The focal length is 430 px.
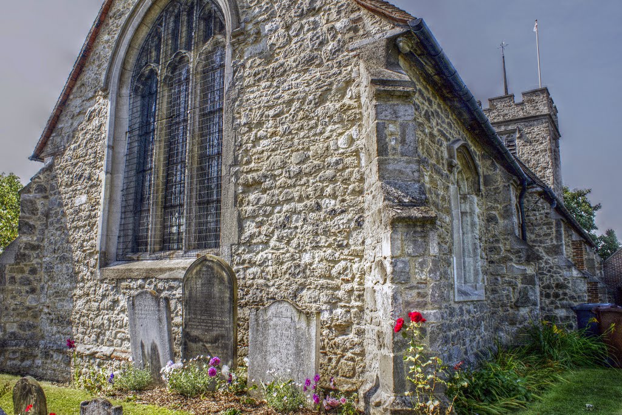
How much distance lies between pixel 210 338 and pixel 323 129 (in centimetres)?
337

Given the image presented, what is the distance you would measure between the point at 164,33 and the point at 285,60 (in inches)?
150

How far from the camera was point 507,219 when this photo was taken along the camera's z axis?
29.6ft

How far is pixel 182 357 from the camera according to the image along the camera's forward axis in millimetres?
6188

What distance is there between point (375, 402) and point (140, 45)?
8.68 meters

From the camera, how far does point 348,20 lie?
619 cm

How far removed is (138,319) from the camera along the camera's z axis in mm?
6855

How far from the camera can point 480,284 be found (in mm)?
7941

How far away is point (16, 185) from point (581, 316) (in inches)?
821

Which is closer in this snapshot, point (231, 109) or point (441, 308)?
point (441, 308)

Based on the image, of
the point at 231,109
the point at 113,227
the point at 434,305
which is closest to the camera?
the point at 434,305

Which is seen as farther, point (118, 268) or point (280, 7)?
point (118, 268)

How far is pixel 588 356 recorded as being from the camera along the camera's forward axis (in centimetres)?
787

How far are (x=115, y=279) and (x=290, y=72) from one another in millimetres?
5060

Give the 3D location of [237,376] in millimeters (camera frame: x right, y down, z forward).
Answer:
(-991, 2268, 5762)

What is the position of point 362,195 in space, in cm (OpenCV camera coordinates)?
(68, -15, 566)

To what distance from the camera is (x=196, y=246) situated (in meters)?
7.59

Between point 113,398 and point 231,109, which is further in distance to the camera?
point 231,109

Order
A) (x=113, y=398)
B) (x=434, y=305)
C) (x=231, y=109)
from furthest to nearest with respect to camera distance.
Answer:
(x=231, y=109), (x=113, y=398), (x=434, y=305)

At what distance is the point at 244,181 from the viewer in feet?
22.4

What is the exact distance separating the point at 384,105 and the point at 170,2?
6278mm

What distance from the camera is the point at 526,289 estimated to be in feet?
28.4

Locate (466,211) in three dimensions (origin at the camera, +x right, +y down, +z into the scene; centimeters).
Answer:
(298, 8, 822)
